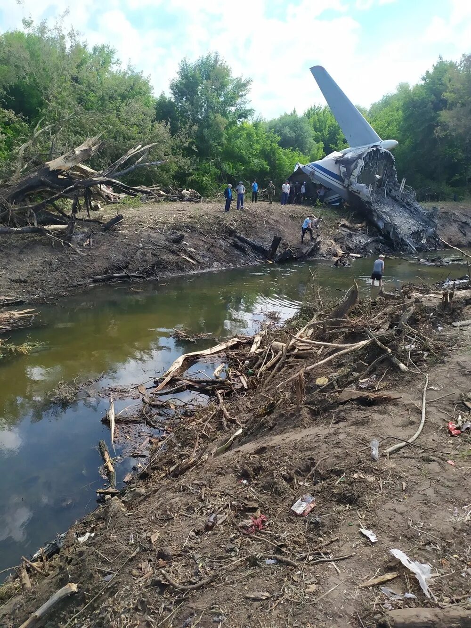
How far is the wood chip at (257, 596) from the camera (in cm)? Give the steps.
Edges: (244, 597), (270, 597)
True size ≈ 18.2 cm
Size in pixels = 270 - 244 = 26 px
Focal length ≈ 420 px
Depth = focal length * true size / size in pixels = 420 * 18.2 / 26 = 294.0 cm
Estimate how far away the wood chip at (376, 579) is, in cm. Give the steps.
Edges: (359, 587), (398, 573)
True size ≈ 28.0 cm
Size in pixels = sqrt((398 - 359)^2 + (587 - 573)^2) = 41 px
Depth = focal length * true size / size in pixels = 420 * 28.0 / 41 = 286.8 cm
